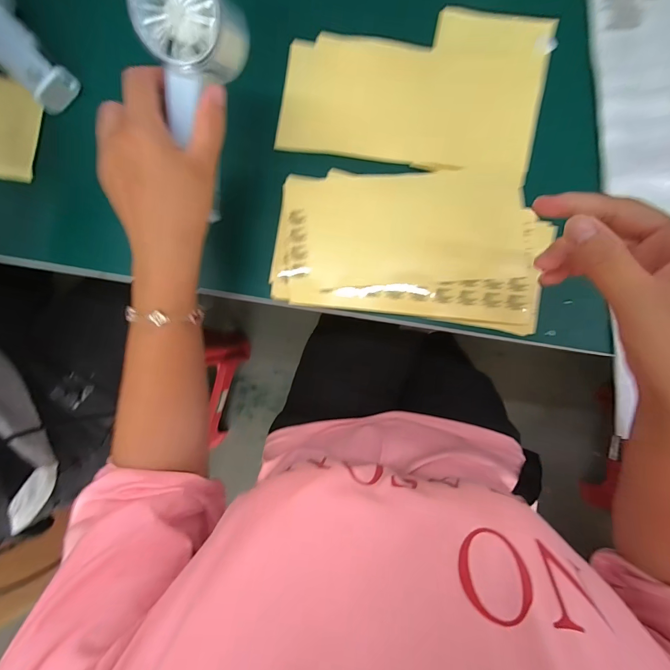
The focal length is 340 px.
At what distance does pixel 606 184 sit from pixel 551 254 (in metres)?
0.167

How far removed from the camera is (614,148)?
0.980 ft

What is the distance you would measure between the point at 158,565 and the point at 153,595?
0.016 meters

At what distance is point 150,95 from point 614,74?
39.1 centimetres

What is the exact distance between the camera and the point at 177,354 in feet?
0.903

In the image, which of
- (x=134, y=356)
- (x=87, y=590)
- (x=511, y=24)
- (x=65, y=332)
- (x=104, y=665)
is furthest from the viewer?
(x=65, y=332)

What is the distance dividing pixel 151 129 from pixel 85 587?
0.923 ft

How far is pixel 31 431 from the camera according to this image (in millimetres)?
421

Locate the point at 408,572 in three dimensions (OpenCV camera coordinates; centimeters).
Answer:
(4.5, 14.2, 20.4)

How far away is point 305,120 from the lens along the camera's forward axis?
0.334 metres

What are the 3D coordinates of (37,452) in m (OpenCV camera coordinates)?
(-0.372, 0.146, 0.438)

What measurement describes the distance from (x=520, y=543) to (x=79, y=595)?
0.853ft

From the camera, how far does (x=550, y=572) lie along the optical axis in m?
0.190

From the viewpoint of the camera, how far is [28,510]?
45.9 centimetres

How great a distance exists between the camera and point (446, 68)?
12.62 inches

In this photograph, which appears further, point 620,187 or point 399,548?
point 620,187

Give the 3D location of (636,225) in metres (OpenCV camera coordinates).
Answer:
(0.174, -0.064, 0.190)

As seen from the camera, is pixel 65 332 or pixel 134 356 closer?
pixel 134 356

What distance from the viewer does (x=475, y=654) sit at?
0.169m

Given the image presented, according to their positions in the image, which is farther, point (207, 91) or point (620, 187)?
point (620, 187)

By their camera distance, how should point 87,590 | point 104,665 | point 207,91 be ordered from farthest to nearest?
point 207,91
point 87,590
point 104,665

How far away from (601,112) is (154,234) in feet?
1.308

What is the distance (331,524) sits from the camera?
0.731 feet
